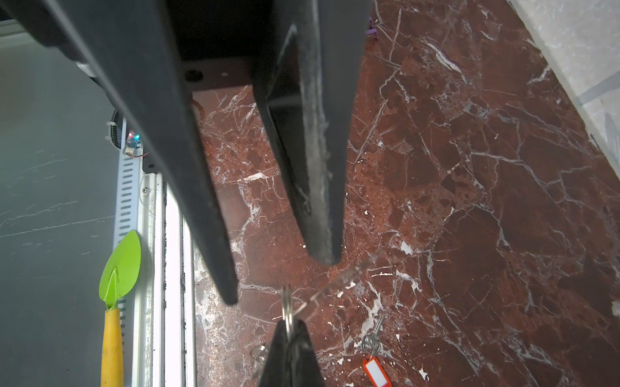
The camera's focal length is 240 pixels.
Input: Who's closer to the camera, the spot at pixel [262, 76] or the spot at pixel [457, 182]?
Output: spot at pixel [262, 76]
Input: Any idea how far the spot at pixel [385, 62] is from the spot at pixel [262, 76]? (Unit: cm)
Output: 49.1
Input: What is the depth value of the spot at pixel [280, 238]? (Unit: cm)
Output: 39.1
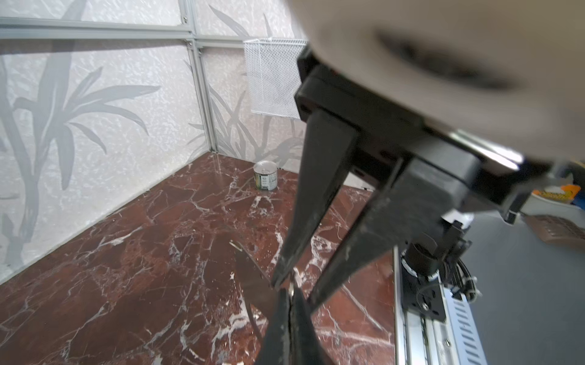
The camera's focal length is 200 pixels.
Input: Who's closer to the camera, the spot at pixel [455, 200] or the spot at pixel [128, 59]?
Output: spot at pixel [455, 200]
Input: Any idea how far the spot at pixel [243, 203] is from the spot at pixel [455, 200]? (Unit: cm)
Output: 56.6
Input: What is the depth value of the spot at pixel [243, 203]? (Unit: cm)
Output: 59.9
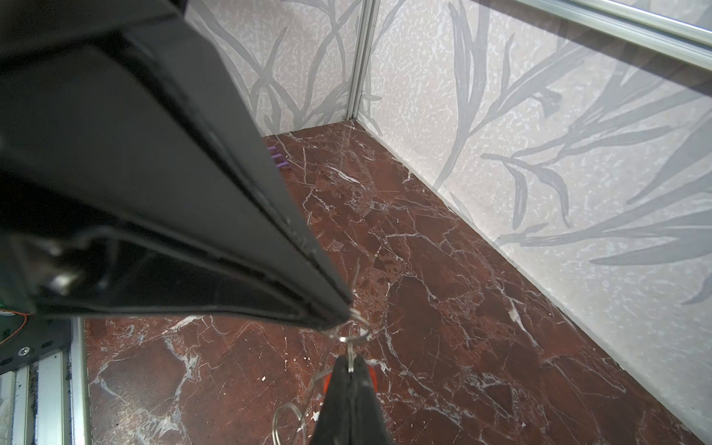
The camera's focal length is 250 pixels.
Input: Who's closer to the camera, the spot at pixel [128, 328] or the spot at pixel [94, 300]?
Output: spot at pixel [94, 300]
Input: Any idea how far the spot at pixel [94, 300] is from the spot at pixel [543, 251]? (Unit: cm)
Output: 67.1
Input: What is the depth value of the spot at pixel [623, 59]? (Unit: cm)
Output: 36.7
